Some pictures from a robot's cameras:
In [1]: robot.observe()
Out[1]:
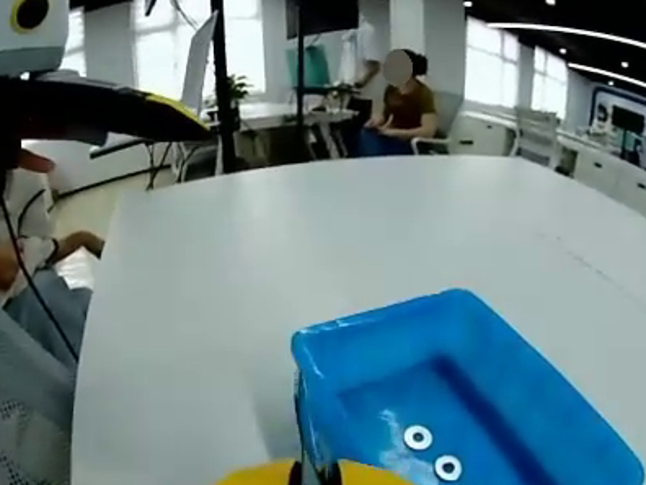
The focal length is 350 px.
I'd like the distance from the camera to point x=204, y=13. 10.8 feet
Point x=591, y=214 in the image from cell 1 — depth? 1.8 feet
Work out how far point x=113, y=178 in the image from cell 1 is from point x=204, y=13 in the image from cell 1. 7.5 feet
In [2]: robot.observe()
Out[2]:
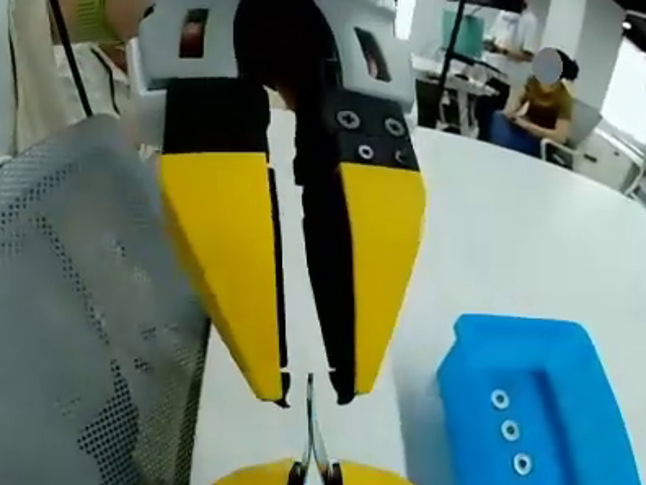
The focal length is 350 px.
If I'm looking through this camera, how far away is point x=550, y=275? 1.1 feet
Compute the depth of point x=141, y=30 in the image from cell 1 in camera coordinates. 10.1 feet
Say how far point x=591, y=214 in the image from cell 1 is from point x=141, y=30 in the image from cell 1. 14.5 feet
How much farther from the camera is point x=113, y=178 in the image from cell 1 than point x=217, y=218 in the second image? 11.7 feet
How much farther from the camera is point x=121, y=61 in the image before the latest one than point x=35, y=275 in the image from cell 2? 9.9 feet
